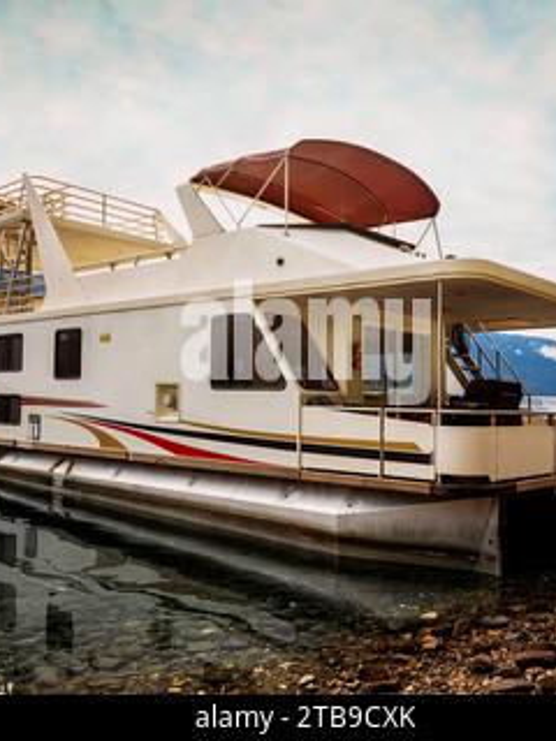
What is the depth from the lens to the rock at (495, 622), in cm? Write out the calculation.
Opposite edges: (480, 621), (510, 621)
True size across the line of sight ≈ 30.1 cm
Size in pixels = 510 − 480 = 30 px
Focal length ≈ 660 px
Distance from the camera = focal length × true size / size in pixels = 660 × 30.1 / 30 = 662.2 cm
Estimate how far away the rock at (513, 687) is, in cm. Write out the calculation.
Opposite edges: (488, 687), (534, 687)
True size across the line of sight ≈ 35.0 cm
Size in pixels = 534 − 488 = 46 px
Distance from the camera = focal length × true size / size in pixels = 660 × 35.0 / 46 = 502.2 cm
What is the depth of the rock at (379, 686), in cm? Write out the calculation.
Opposite edges: (362, 689), (401, 688)
True size across the line of sight ≈ 30.4 cm
Size in pixels = √((401 − 362)² + (689 − 688)²) = 39 px
Distance from the camera = focal length × true size / size in pixels = 660 × 30.4 / 39 = 514.5 cm
